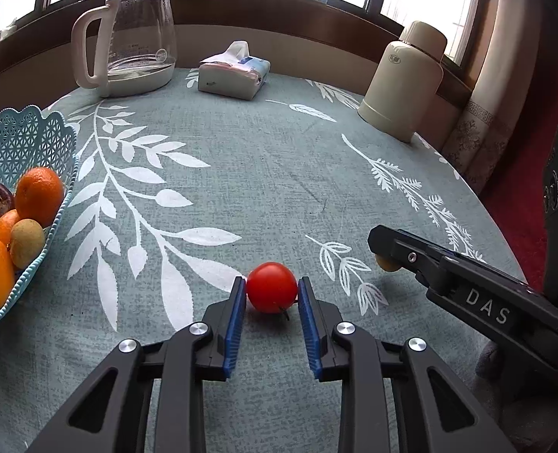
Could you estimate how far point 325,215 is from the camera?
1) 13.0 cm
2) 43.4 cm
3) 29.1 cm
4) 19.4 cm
4

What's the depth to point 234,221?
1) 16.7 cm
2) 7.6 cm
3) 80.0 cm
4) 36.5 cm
1

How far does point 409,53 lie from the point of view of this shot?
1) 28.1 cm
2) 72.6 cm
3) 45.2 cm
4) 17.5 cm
1

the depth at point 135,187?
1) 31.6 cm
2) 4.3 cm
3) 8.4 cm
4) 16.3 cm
4

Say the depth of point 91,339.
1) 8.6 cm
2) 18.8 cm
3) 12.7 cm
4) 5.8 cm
1

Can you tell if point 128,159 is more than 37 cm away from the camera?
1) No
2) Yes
1

